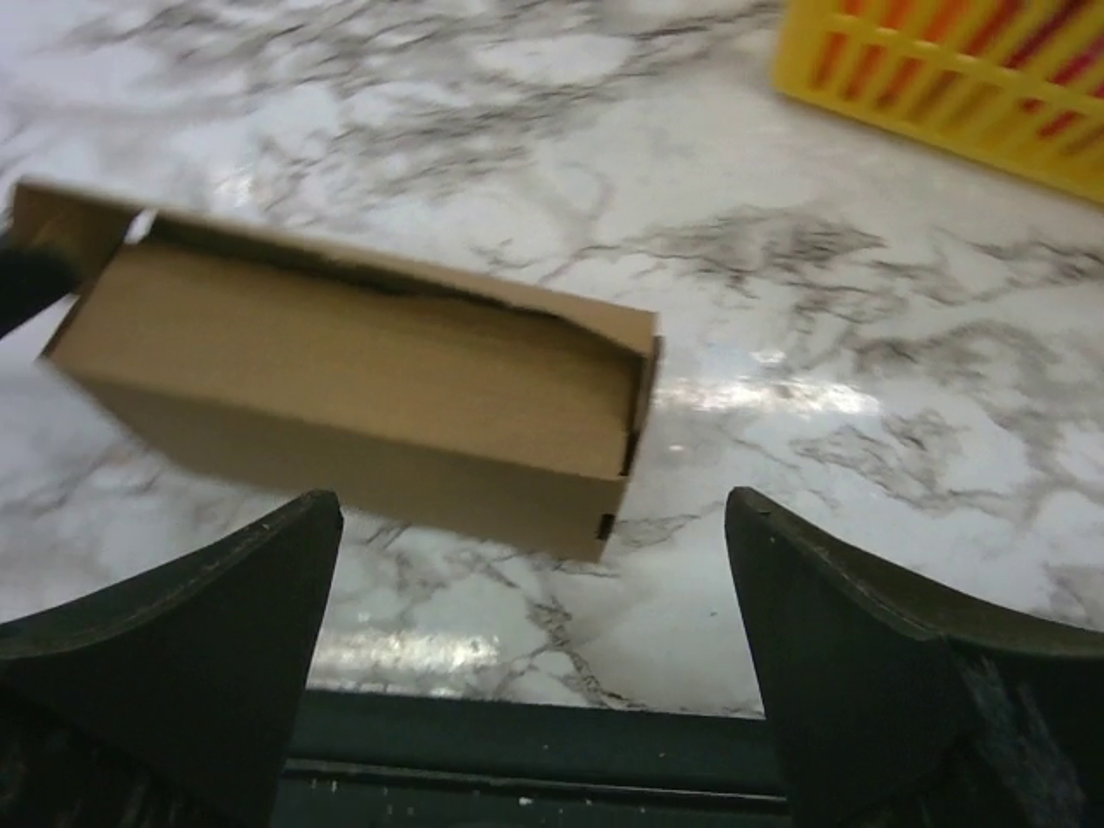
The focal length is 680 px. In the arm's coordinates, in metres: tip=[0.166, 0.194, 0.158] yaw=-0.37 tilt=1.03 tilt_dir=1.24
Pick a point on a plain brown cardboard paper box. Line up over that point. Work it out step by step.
Plain brown cardboard paper box: pixel (470, 404)
Going straight down, the gripper lands at: (554, 512)
Gap right in the image ≈ -0.022 m
Gap up in the image ≈ 0.032 m
Image right, in the arm's axes = (cos(yaw), sin(yaw)) = (cos(-0.37), sin(-0.37)) = (0.932, -0.362)
Image up, in the arm's axes = (-sin(yaw), cos(yaw)) = (0.362, 0.932)
Move = gap right × image right + gap up × image up = -0.022 × (0.932, -0.362) + 0.032 × (0.362, 0.932) = (-0.009, 0.038) m
New position = tip + move = (0.166, 0.194) + (-0.009, 0.038) = (0.157, 0.232) m
Length of the move = √((-0.009)² + 0.038²) = 0.039 m
Lined up already (within 0.02 m)? 0.039 ≥ 0.02, so no
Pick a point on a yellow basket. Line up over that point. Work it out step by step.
Yellow basket: pixel (994, 81)
Going straight down, the gripper lands at: (554, 512)
Gap right in the image ≈ 0.160 m
Gap up in the image ≈ 0.151 m
Image right, in the arm's axes = (cos(yaw), sin(yaw)) = (cos(-0.37), sin(-0.37)) = (0.932, -0.362)
Image up, in the arm's axes = (-sin(yaw), cos(yaw)) = (0.362, 0.932)
Move = gap right × image right + gap up × image up = 0.160 × (0.932, -0.362) + 0.151 × (0.362, 0.932) = (0.204, 0.083) m
New position = tip + move = (0.166, 0.194) + (0.204, 0.083) = (0.370, 0.277) m
Length of the move = √(0.204² + 0.083²) = 0.220 m
Lined up already (within 0.02 m)? 0.220 ≥ 0.02, so no
